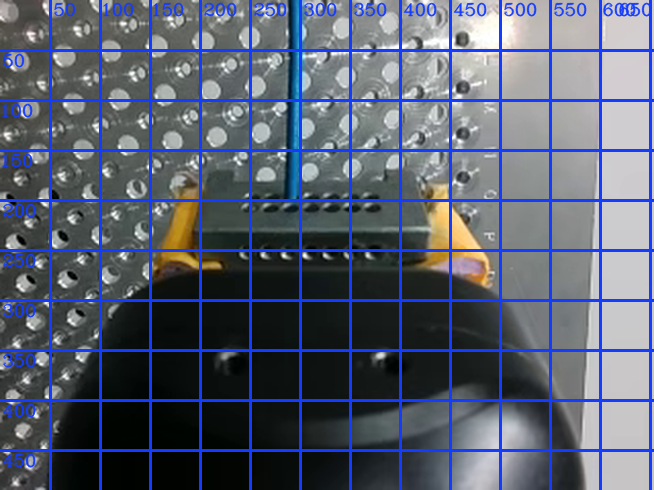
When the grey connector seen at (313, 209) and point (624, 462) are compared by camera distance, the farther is point (624, 462).
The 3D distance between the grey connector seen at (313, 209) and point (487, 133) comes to 0.188 metres.
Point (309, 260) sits 0.115 metres from the camera.
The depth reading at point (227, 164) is 0.280 metres.
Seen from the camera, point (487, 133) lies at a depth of 0.285 metres.
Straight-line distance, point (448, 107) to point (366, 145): 0.040 metres.
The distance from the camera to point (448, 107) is 0.280 metres.
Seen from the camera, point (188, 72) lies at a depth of 0.267 metres.
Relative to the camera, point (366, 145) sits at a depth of 0.283 metres.
